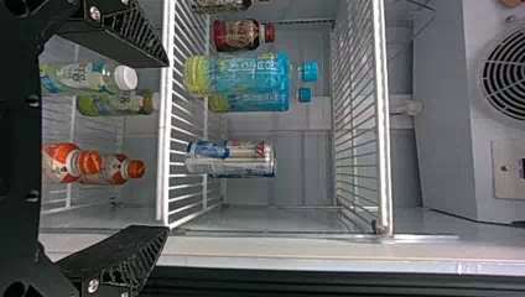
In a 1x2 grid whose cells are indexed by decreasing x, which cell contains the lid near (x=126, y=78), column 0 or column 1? Column 1.
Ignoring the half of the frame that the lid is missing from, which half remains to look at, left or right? Left.
